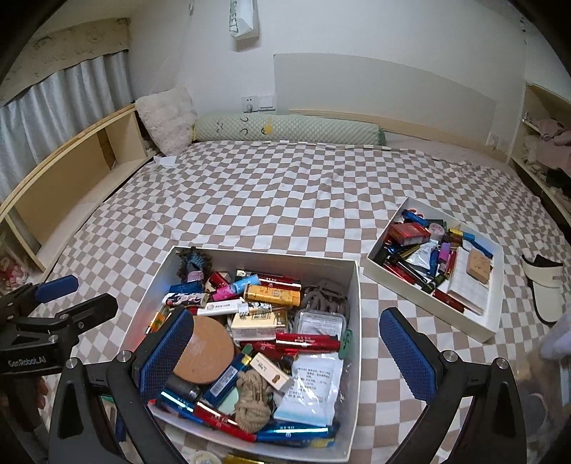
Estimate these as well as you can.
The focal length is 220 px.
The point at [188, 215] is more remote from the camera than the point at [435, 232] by 13.5 centimetres.
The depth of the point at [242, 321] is 27.6 centimetres.
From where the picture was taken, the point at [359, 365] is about 19.9 centimetres away.
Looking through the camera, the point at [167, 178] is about 71.4 centimetres away.
